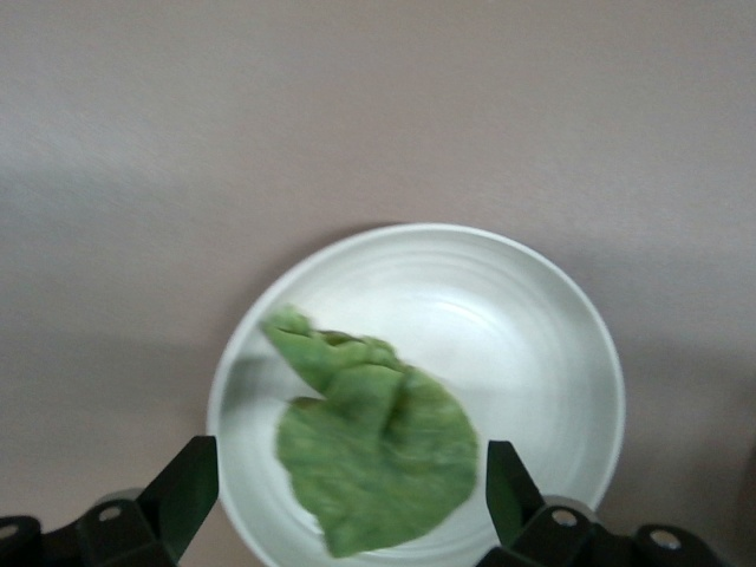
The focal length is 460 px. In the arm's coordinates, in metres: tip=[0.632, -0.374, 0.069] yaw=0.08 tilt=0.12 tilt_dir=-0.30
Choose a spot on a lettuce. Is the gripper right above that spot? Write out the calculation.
Lettuce: pixel (378, 448)
Where the gripper would land: (347, 404)
Offset right in the image ~ 0.014 m
Offset up in the image ~ -0.024 m
Image right, in the arm's axes = (cos(yaw), sin(yaw)) = (cos(0.08), sin(0.08)) = (0.997, 0.080)
Image up, in the arm's axes = (-sin(yaw), cos(yaw)) = (-0.080, 0.997)
Move = offset right * image right + offset up * image up = 0.014 * (0.997, 0.080) + (-0.024) * (-0.080, 0.997) = (0.016, -0.023) m
Goal = tip + move = (0.632, -0.374) + (0.016, -0.023) = (0.648, -0.397) m
Length of the move = sqrt(0.016**2 + (-0.023)**2) = 0.028 m
Lined up (within 0.02 m)? 0.028 >= 0.02, so no
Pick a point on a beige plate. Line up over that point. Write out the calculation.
Beige plate: pixel (520, 331)
Where the gripper would land: (347, 404)
Offset right in the image ~ 0.088 m
Offset up in the image ~ 0.031 m
Image right, in the arm's axes = (cos(yaw), sin(yaw)) = (cos(0.08), sin(0.08)) = (0.997, 0.080)
Image up, in the arm's axes = (-sin(yaw), cos(yaw)) = (-0.080, 0.997)
Move = offset right * image right + offset up * image up = 0.088 * (0.997, 0.080) + 0.031 * (-0.080, 0.997) = (0.085, 0.038) m
Goal = tip + move = (0.632, -0.374) + (0.085, 0.038) = (0.717, -0.336) m
Length of the move = sqrt(0.085**2 + 0.038**2) = 0.093 m
Already lined up (within 0.02 m)? 0.093 >= 0.02, so no
